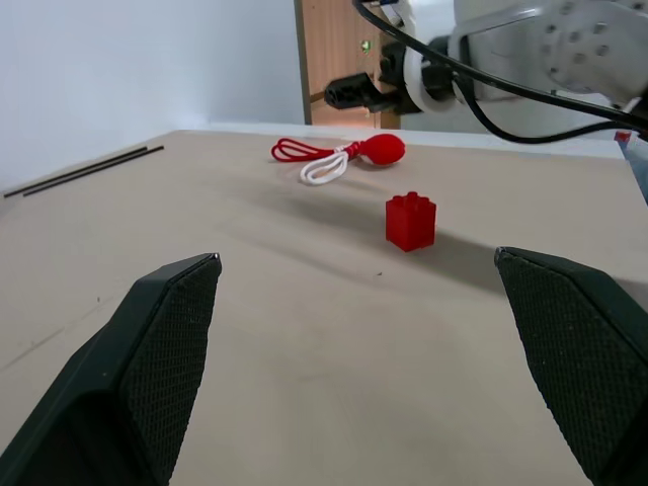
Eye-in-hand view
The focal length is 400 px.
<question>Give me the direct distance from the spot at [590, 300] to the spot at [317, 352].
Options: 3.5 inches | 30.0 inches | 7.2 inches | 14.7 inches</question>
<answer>7.2 inches</answer>
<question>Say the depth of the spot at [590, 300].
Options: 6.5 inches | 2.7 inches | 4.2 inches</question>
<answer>2.7 inches</answer>
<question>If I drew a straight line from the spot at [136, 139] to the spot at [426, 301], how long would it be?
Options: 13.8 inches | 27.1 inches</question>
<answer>27.1 inches</answer>
